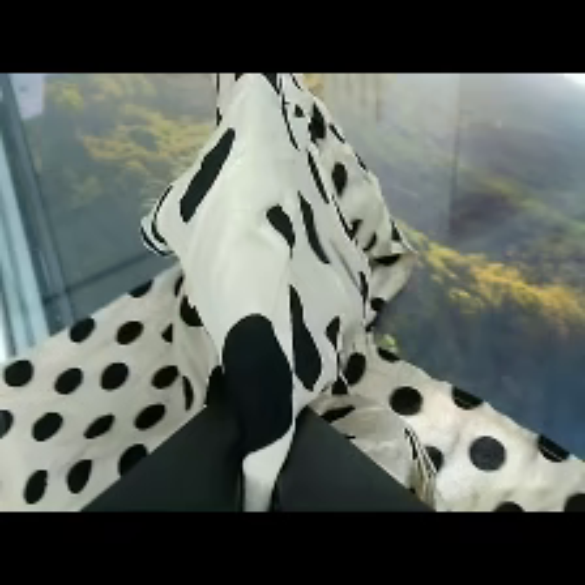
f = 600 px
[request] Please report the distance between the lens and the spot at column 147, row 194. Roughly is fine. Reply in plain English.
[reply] Relative to the camera, the spot at column 147, row 194 sits at a depth of 71 centimeters.
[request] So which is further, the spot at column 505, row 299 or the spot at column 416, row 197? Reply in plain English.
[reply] Given the spot at column 505, row 299 and the spot at column 416, row 197, the farther one from the lens is the spot at column 416, row 197.
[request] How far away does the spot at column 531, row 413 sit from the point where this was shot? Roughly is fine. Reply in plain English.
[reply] From where the picture was taken, the spot at column 531, row 413 is about 47 centimeters away.
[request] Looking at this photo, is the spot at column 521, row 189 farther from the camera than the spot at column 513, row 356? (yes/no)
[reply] yes
